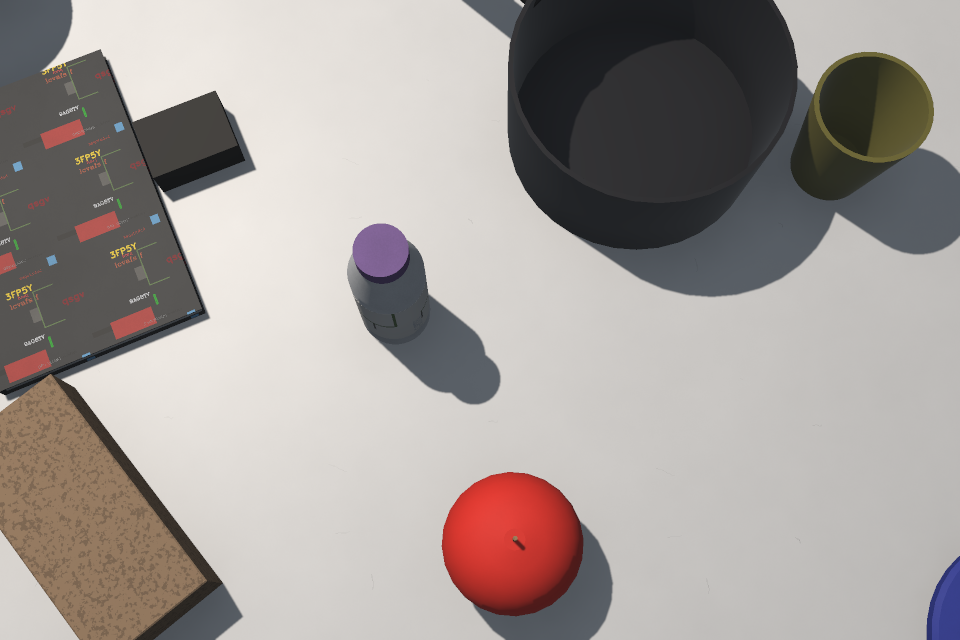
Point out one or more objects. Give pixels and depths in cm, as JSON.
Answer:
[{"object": "bottle", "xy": [389, 284], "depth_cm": 63.2}, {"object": "pot", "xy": [645, 111], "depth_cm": 77.3}]

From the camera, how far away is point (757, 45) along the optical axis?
0.729 metres

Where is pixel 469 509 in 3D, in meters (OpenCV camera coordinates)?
(-0.006, 0.106, 0.649)

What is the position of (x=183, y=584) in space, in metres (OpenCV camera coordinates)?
(-0.167, 0.149, 0.656)

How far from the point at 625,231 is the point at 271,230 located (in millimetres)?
228

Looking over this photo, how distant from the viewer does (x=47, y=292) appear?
0.733 meters

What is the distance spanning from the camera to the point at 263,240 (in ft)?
2.472

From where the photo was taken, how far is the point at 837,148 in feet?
2.209

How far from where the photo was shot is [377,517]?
71.0cm

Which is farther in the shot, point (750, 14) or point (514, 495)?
point (750, 14)

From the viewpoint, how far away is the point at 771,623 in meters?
0.696

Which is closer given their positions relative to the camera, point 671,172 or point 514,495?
point 514,495

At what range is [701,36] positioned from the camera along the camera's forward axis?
2.555 feet

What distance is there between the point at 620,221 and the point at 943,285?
0.222 meters

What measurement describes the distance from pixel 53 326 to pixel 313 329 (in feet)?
0.529

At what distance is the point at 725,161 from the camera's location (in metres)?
0.764

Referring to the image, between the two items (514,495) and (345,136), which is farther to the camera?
(345,136)

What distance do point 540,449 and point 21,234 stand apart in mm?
357
